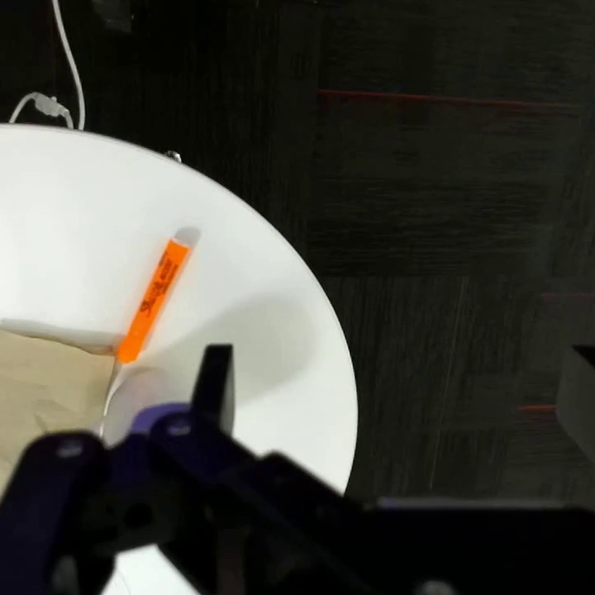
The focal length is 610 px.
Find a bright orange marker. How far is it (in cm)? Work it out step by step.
Position in the image: (175, 253)
Edge pixels: (123, 363), (180, 242)
Apparent size = sqrt((180 - 123)^2 + (363 - 242)^2) = 134 px
Physical size: about 12.3 cm
Depth = focal length * physical size / apparent size = 610 * 12.3 / 134 = 56.0 cm
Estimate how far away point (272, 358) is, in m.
0.586
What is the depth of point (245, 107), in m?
1.238
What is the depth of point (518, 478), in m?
1.757
